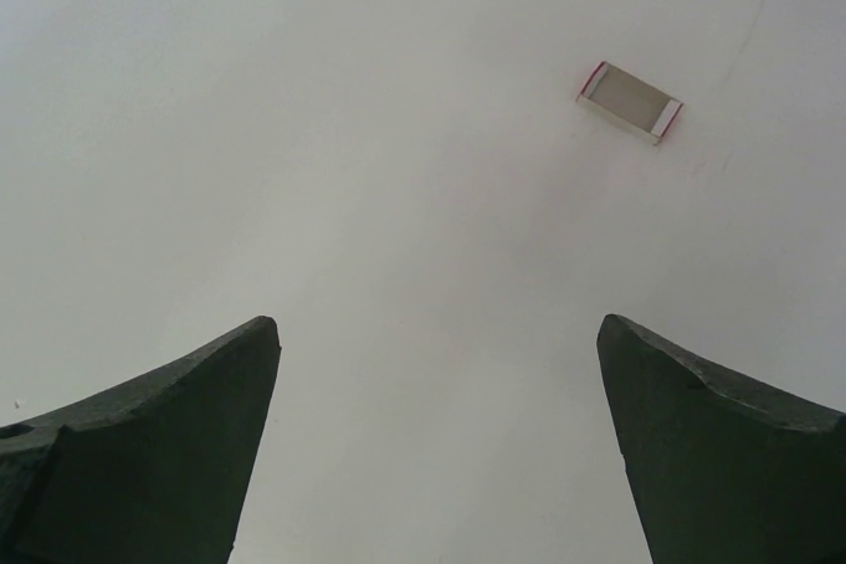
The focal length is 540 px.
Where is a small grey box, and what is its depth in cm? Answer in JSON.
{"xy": [630, 101], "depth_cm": 39.7}
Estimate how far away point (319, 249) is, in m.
0.352
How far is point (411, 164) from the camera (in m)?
0.375
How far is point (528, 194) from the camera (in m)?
0.370
